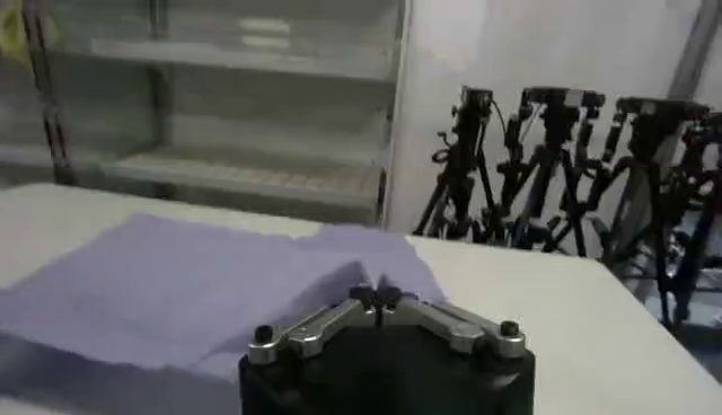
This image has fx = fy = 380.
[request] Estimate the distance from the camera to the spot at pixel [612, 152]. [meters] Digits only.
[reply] 1.27
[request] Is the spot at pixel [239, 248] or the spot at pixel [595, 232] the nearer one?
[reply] spot at pixel [239, 248]
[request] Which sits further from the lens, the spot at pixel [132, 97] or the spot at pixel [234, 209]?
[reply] spot at pixel [234, 209]
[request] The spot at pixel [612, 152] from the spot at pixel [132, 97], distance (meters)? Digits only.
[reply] 1.69
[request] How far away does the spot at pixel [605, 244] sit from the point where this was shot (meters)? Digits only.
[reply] 1.26
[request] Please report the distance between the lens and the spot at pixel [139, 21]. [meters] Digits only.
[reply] 1.29
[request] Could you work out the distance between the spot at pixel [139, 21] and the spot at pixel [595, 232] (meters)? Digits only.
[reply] 1.83
